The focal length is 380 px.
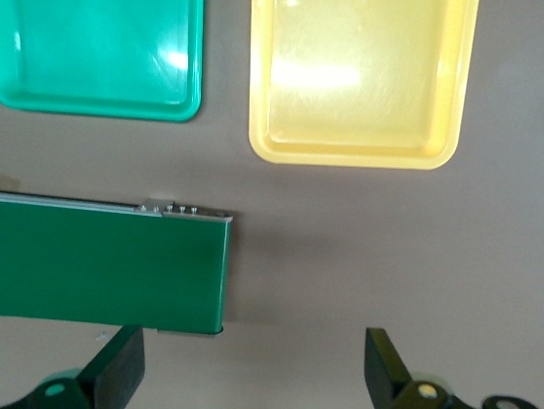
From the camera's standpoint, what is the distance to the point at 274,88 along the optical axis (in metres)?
0.477

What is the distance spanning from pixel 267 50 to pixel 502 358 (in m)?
0.572

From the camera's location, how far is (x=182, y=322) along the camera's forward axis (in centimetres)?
48.2

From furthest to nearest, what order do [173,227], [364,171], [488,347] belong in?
[488,347] > [364,171] > [173,227]

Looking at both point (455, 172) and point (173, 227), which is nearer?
point (173, 227)

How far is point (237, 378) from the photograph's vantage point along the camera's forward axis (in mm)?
580

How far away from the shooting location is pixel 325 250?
53.0 centimetres

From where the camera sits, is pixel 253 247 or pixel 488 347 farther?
pixel 488 347

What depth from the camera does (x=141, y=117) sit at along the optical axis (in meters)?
0.469

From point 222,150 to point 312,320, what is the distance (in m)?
0.278

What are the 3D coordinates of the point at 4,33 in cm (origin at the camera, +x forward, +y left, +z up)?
(45.5, 32.0, 20.4)

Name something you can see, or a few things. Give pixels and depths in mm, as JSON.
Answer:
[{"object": "long dark-green conveyor belt", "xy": [97, 266], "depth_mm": 464}]

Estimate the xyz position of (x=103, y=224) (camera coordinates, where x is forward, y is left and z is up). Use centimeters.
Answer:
(45.2, 19.9, -2.4)

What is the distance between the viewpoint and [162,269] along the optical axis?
46.6 cm

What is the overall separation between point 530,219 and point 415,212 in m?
0.167

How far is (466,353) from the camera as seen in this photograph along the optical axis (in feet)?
1.870

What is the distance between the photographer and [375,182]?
506 mm

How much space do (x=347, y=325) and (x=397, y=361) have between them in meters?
0.461
